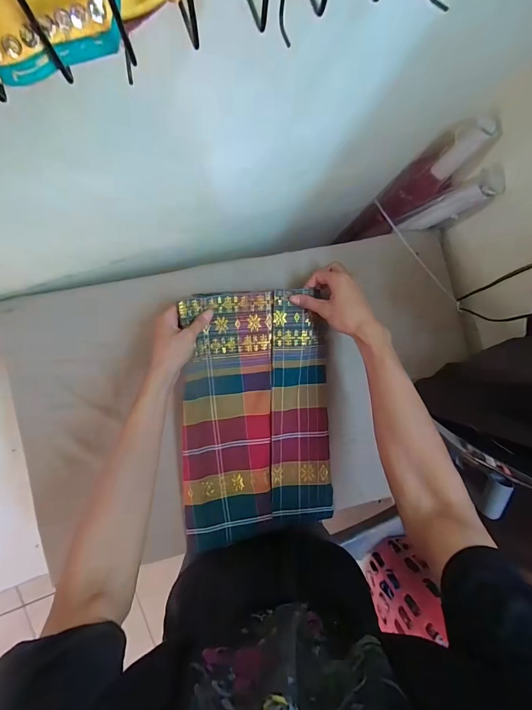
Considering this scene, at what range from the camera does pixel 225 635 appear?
43.9 centimetres

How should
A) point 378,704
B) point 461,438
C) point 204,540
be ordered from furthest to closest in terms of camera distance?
point 204,540
point 461,438
point 378,704

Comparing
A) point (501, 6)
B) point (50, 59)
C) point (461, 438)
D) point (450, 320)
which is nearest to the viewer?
point (50, 59)

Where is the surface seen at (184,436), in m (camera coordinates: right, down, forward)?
(-0.134, 0.135, 0.544)

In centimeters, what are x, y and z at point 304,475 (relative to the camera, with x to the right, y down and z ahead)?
(6.6, 21.0, 57.8)

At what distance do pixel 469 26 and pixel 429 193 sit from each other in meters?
0.248

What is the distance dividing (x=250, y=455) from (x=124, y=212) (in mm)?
426

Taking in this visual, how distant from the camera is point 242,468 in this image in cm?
56.8

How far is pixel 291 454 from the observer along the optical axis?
1.889 feet

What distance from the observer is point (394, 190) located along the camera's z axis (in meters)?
0.627

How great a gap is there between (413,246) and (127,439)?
0.602 metres

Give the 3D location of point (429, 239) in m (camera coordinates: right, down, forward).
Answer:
(0.316, -0.224, 0.640)

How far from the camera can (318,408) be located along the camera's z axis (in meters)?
0.577

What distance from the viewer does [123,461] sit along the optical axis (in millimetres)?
385

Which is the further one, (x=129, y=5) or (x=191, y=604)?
(x=191, y=604)

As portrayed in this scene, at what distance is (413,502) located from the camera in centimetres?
36.8

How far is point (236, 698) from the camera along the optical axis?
0.272 metres

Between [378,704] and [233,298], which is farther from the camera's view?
[233,298]

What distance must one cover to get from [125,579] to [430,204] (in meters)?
0.717

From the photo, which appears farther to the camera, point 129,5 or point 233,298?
point 233,298

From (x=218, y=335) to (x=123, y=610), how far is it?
371 mm

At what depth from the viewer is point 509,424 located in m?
0.458

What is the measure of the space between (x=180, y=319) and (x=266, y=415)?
214 millimetres
